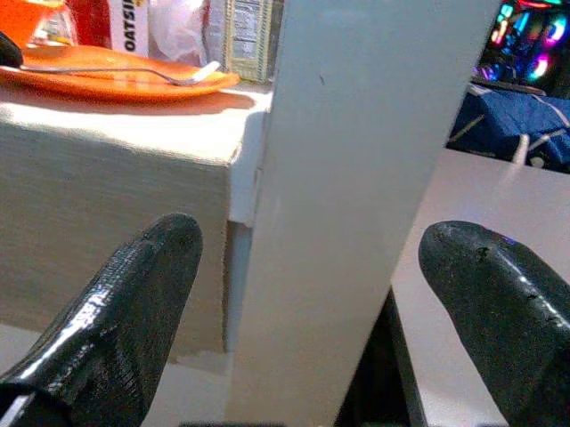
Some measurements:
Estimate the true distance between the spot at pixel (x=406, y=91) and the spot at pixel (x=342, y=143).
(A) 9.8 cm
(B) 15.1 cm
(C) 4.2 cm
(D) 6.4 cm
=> C
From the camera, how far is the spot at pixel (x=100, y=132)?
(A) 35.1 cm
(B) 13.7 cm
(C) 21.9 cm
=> C
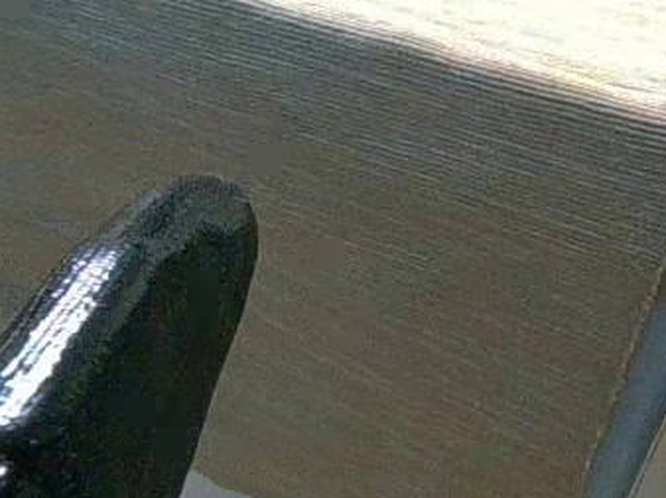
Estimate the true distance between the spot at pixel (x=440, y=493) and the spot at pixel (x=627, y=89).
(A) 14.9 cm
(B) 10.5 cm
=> A
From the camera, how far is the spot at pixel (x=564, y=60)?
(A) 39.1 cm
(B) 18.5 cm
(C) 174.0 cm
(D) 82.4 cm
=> B
